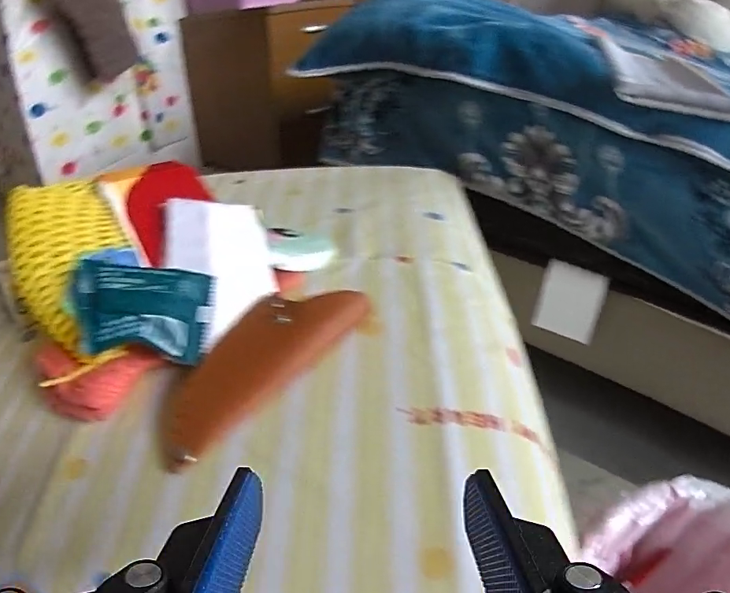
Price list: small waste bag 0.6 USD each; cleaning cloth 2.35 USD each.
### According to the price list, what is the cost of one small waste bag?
One small waste bag costs 0.6 USD.

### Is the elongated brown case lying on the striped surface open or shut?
The elongated brown case appears to be shut.

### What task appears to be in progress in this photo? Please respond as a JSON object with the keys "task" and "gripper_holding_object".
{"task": "picking up or tidying items on a cloth-covered surface", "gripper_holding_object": false}

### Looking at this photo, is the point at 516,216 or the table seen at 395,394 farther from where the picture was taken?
point at 516,216

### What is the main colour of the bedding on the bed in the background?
The bedding on the bed is mainly blue.

